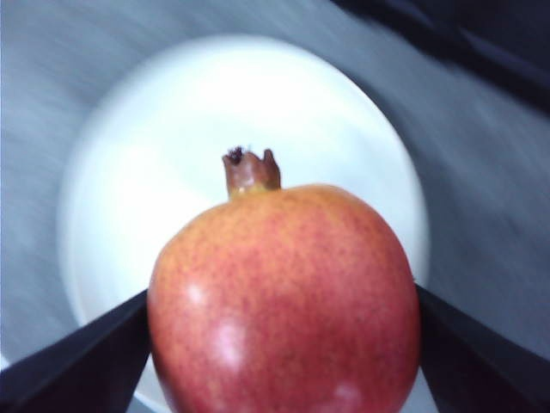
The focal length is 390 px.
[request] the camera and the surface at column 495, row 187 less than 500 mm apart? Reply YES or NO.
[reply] YES
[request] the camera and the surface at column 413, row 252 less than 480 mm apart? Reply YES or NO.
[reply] YES
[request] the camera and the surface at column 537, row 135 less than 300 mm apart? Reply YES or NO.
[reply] YES
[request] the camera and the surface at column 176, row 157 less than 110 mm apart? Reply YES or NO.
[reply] NO
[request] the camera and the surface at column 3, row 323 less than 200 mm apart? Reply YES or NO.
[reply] NO
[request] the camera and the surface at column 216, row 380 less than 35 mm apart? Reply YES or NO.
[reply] NO
